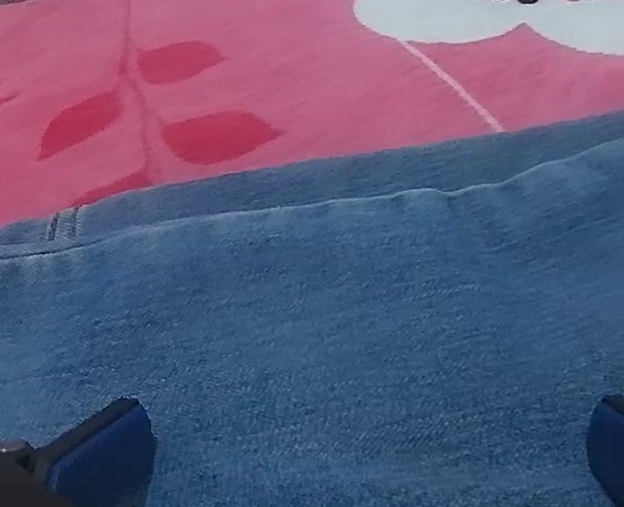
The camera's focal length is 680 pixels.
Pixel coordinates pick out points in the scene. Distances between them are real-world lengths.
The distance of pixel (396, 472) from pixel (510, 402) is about 3 cm.
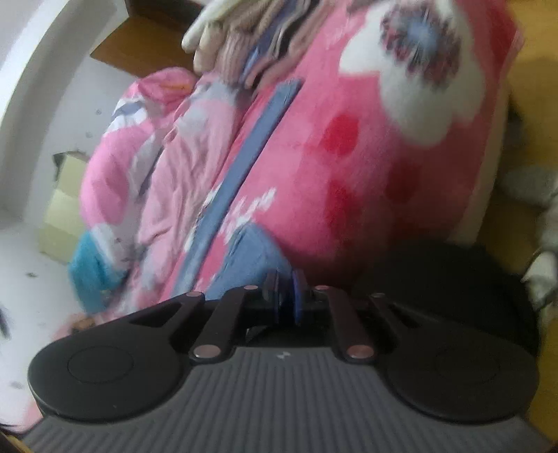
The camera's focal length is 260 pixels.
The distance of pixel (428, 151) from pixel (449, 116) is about 5 cm.
